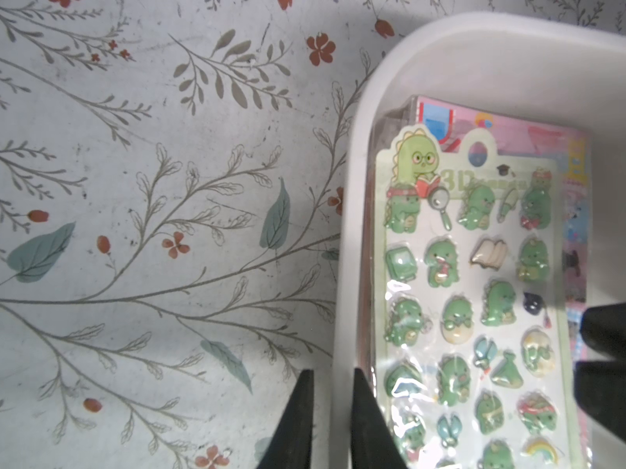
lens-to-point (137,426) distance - 13.4 cm.
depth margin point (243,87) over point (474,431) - 3.5 cm.
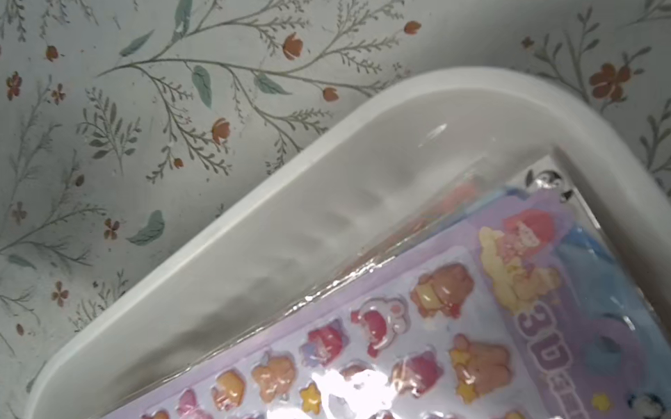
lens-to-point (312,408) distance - 15.5 cm.
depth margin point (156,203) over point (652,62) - 9.3 cm.
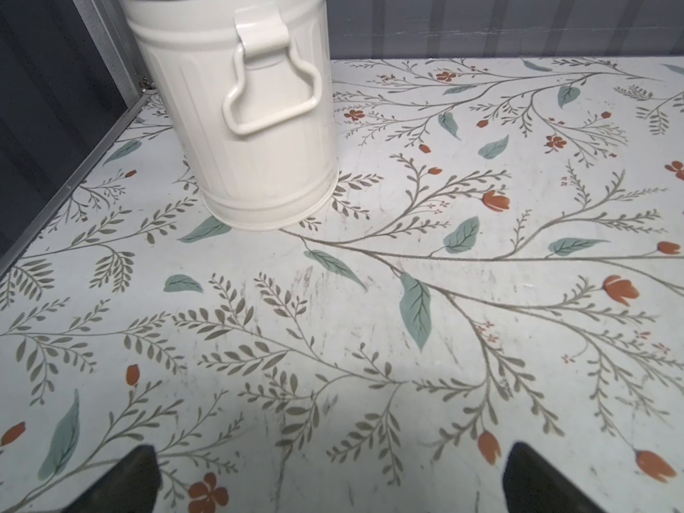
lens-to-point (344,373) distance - 15.3 cm.
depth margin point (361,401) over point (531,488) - 6.2 cm.
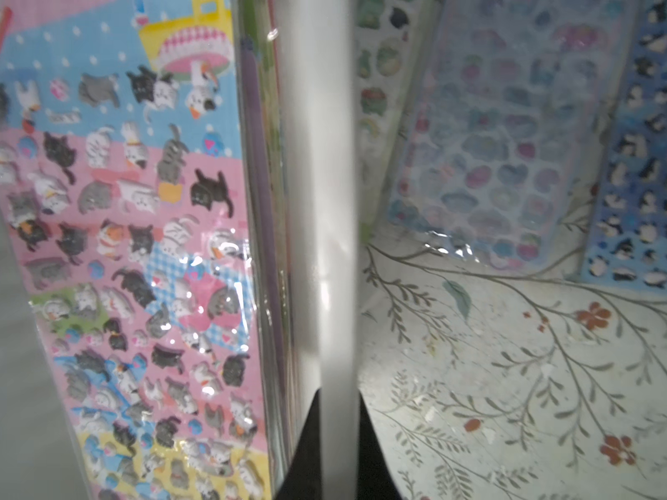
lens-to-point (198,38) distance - 8.2 cm.
